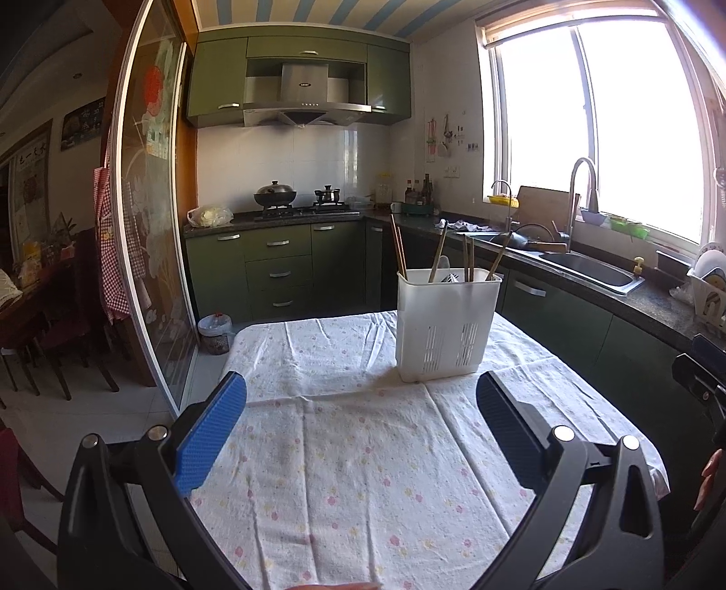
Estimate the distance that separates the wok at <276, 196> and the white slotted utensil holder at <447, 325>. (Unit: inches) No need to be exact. ~71 inches
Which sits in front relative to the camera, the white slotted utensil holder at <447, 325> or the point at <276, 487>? The point at <276, 487> is nearer the lens.
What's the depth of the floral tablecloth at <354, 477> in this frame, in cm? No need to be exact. Approximately 25 centimeters.
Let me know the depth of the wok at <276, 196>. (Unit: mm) Roughly 1839 millimeters from the viewpoint.
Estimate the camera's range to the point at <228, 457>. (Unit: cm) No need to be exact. 26 centimeters, roughly.
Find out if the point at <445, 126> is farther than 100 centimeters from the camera yep
